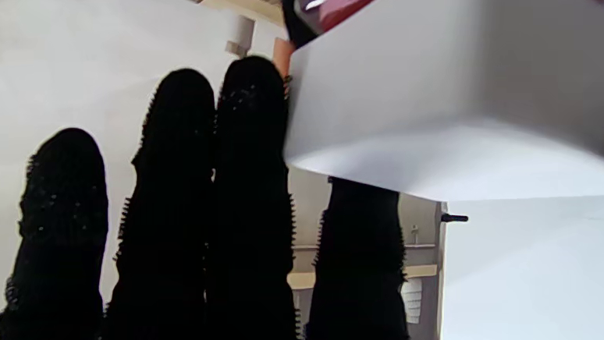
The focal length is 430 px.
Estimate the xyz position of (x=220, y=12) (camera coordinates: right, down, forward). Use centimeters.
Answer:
(-13.3, -25.4, 66.8)

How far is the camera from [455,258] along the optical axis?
3.587 ft

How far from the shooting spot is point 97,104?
1.748ft

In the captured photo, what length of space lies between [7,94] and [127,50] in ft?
0.543

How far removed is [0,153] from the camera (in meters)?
0.456

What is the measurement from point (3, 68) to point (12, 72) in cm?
1.1

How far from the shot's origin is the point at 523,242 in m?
1.063

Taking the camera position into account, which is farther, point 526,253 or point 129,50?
point 526,253

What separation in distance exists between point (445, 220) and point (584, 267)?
0.293 m

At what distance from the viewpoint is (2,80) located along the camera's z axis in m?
0.455

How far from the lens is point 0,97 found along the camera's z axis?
45.4 centimetres

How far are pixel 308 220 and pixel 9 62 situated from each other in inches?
20.57

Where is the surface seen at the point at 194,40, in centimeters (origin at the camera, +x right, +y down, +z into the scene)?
(-16.6, -19.9, 63.4)

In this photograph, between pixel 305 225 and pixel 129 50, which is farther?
pixel 305 225

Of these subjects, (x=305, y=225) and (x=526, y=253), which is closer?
(x=305, y=225)

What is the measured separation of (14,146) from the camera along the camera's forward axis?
0.466m

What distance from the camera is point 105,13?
21.16 inches
